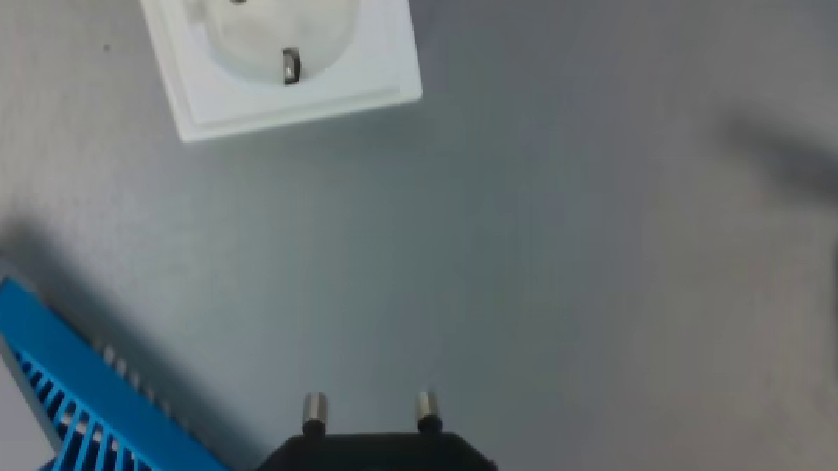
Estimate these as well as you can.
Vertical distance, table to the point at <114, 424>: 3.2 centimeters
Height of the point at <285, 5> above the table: 3.4 centimeters
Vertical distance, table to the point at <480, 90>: 0.0 centimeters
